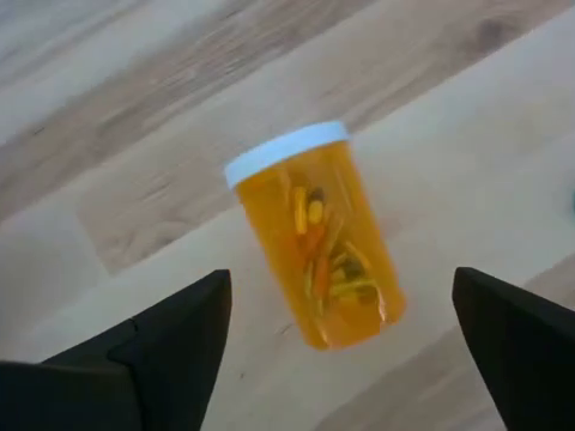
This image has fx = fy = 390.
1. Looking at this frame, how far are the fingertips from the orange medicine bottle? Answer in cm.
about 2.6 cm
